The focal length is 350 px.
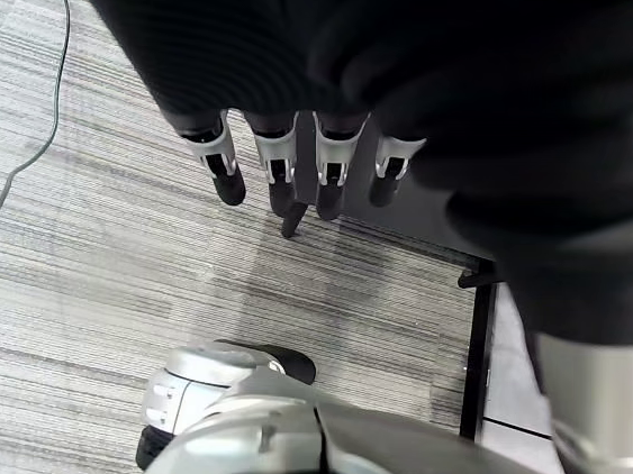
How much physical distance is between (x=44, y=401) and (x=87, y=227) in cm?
27.7

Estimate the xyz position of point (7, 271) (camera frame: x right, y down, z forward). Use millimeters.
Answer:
(-484, 54, 545)

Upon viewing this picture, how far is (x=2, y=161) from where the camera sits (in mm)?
573

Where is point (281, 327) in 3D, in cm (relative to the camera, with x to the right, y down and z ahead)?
(-6.2, 16.1, 61.8)

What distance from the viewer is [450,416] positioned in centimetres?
65.4

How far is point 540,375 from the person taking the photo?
78 millimetres

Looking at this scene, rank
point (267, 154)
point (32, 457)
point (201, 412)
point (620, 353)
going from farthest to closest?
point (32, 457) > point (201, 412) > point (267, 154) > point (620, 353)

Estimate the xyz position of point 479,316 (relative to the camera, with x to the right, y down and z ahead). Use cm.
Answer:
(31.7, 15.5, 68.7)

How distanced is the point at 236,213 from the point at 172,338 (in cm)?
23.9

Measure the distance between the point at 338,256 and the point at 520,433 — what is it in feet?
1.309

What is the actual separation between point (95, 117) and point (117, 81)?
7.8cm

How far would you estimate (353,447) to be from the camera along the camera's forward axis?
0.102 meters

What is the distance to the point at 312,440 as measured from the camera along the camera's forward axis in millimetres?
107

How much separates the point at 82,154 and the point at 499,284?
0.788 m

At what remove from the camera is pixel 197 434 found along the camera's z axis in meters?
0.113

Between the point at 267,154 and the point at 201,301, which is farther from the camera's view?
the point at 201,301

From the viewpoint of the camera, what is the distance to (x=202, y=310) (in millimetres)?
596

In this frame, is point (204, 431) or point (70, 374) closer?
point (204, 431)

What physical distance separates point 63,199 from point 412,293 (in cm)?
63.3

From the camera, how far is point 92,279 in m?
0.569

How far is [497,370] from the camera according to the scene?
2.016 ft

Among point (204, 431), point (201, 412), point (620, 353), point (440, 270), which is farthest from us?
point (440, 270)

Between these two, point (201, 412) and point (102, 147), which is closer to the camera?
point (201, 412)
